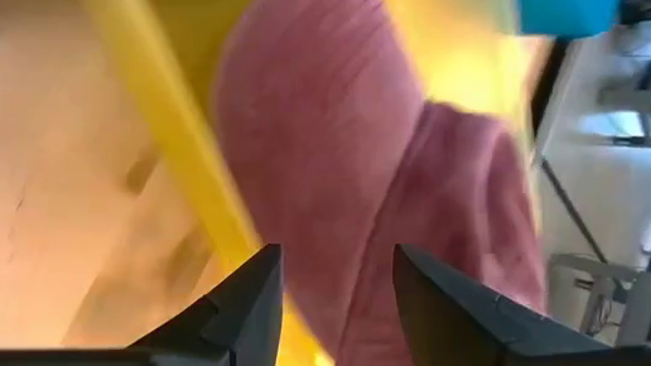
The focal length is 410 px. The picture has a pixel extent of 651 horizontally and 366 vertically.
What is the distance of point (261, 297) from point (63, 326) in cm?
12.9

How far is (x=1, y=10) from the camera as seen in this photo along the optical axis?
13.6 centimetres

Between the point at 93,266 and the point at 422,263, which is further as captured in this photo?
the point at 93,266

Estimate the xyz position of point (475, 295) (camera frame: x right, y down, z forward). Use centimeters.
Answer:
(2.7, 2.1, 7.4)

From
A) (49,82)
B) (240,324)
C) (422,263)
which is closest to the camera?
(240,324)

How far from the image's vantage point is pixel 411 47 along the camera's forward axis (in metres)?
0.28

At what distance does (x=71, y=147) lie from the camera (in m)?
0.15

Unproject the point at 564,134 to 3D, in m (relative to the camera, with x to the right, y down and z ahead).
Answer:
(1.386, -0.280, 2.423)

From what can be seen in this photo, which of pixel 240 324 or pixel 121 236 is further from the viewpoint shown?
pixel 121 236

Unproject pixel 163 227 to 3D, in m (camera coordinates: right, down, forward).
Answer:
(-0.072, 0.020, 0.178)

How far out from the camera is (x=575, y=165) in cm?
256.9

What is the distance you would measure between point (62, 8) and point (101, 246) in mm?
91

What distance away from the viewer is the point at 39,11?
0.14 metres

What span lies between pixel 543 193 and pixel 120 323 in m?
2.55

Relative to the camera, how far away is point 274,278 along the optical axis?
8.5 cm

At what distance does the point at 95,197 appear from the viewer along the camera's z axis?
0.522 feet

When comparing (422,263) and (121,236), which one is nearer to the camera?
(422,263)

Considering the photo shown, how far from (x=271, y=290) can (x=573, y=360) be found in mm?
53

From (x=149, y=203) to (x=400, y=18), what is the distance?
0.19 metres

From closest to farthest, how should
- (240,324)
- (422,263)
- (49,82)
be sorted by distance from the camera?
(240,324)
(422,263)
(49,82)

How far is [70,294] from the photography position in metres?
0.16

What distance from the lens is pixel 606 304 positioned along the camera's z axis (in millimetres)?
2484
